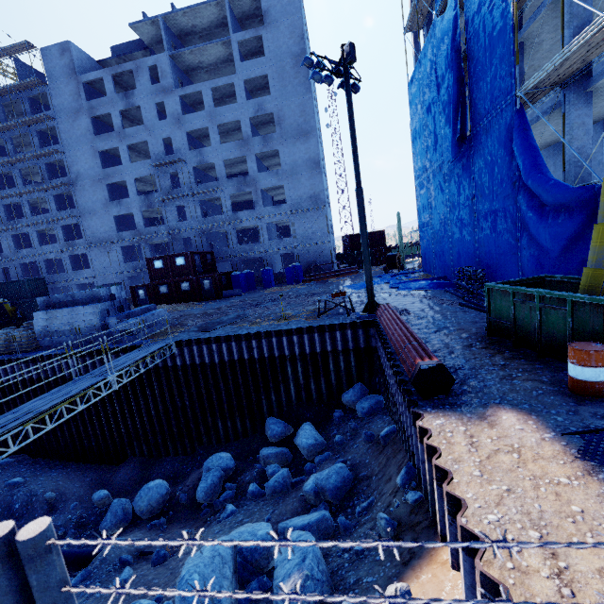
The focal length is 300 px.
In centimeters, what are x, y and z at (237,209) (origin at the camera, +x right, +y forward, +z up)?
(-967, 4516, 1376)

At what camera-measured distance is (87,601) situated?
27.6 ft

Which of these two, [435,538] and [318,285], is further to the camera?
[318,285]

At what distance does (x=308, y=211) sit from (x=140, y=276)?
26382mm

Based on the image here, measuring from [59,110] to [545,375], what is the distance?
54.0m

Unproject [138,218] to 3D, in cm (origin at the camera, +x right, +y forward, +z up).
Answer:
(-2116, 3903, 1079)

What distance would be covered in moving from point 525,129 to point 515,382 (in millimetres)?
9795

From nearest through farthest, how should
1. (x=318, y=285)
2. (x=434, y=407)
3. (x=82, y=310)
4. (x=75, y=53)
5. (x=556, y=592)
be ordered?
(x=556, y=592) < (x=434, y=407) < (x=82, y=310) < (x=318, y=285) < (x=75, y=53)

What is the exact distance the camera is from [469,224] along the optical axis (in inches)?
658

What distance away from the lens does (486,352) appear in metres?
8.05

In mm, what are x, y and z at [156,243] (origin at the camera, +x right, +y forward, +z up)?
(-22466, 46531, 9088)

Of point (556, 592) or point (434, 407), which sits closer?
point (556, 592)

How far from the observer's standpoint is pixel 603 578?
109 inches

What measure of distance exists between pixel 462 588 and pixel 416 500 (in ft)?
6.98

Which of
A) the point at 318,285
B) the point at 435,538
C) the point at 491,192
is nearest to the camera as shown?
the point at 435,538

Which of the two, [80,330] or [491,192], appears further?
[80,330]

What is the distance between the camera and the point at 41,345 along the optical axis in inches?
657

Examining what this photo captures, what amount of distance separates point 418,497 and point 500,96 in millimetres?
14916

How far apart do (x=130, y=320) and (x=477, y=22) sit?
857 inches

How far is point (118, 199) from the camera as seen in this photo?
4131 cm

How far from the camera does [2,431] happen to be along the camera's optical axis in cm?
747

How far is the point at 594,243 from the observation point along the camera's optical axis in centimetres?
690

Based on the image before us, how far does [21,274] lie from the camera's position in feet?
140
